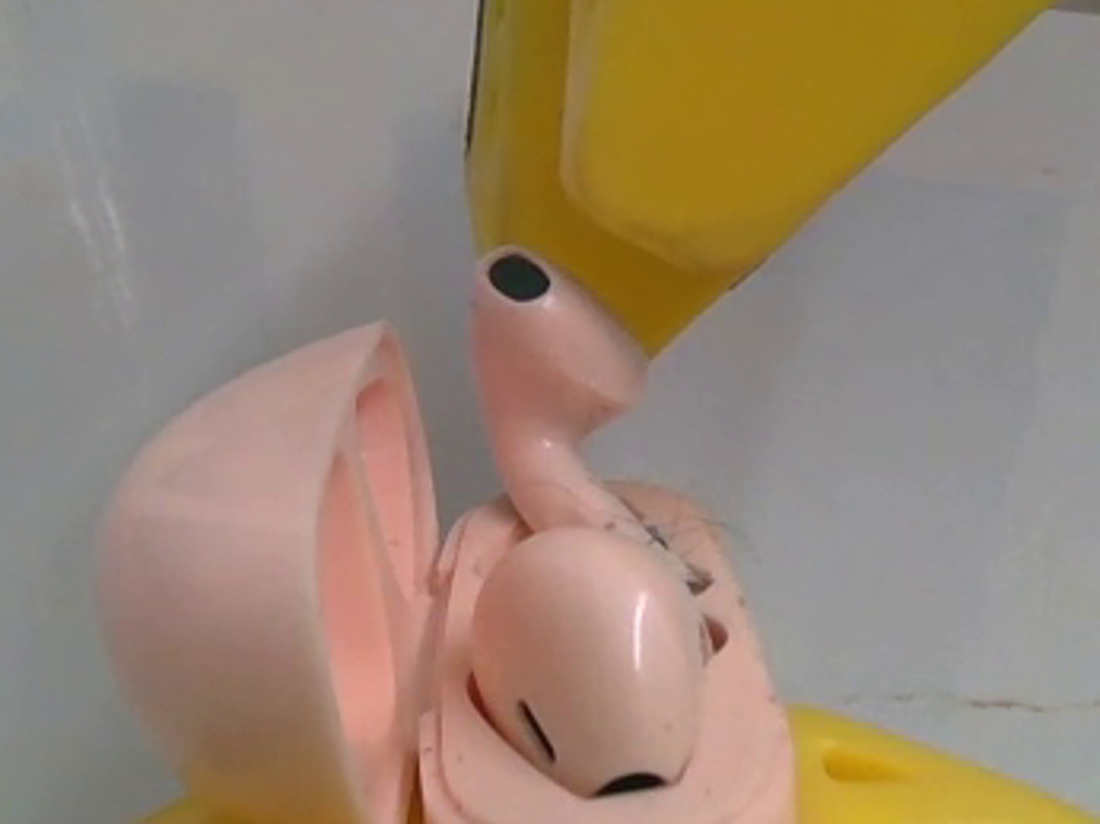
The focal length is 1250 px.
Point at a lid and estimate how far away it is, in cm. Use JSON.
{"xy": [268, 536], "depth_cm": 6.4}
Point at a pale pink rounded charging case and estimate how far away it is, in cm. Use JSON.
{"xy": [284, 602], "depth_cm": 6.2}
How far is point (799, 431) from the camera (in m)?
0.32
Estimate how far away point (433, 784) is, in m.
0.07
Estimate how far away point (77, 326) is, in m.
0.36
